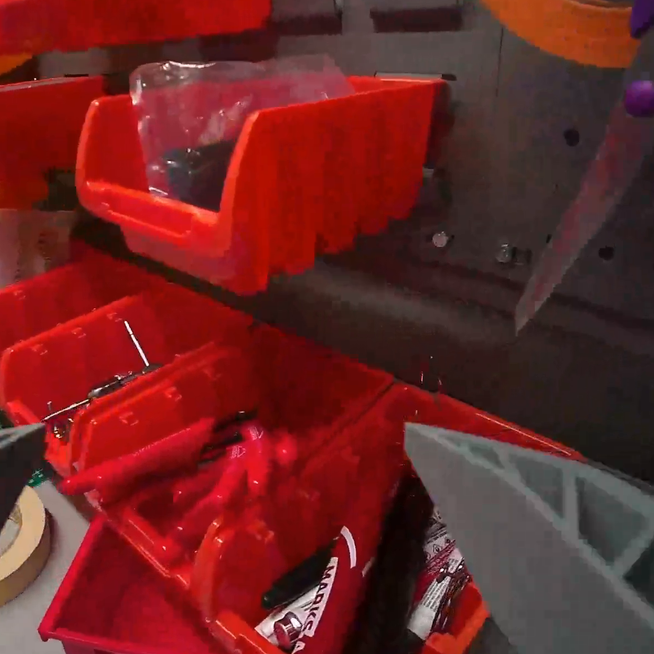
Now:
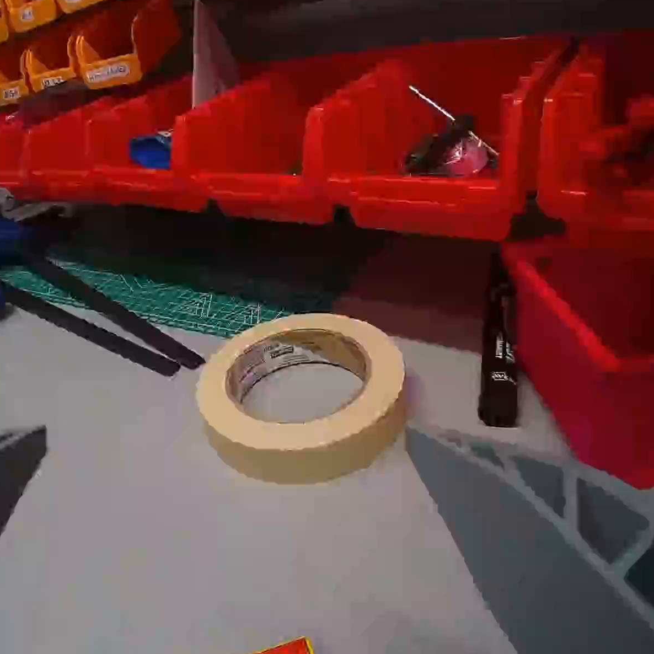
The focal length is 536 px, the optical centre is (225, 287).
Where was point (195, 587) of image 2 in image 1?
out of view
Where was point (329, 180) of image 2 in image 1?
[8, 404]
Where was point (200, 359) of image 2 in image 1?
out of view
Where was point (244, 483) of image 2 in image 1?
out of view
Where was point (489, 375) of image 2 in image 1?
hidden
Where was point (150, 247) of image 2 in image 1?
out of view
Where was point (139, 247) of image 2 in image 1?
out of view
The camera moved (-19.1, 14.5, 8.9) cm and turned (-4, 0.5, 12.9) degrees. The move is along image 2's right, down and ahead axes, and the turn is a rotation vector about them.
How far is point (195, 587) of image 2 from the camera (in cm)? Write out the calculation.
In image 1: out of view, so can't triangulate
Depth by eye ≈ 22.4 cm
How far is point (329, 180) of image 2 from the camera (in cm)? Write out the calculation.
In image 1: (8, 404)
Lens distortion: small
Corrected for the turn = (8, 404) rotated by (4, -0.5, -12.9) degrees = (33, 411)
Parallax in x = 33 − 329 = -296 px
Pixels from centre = 33 − 225 = -192 px
Depth = (focal length × move right − pixels from centre × move ahead) ÷ parallax = (536 × (-19.1) − (-192) × 8.9) ÷ (-296) = (-10237.6 − (-1708.8)) ÷ (-296) = -8528.8 ÷ (-296) = 28.8 cm
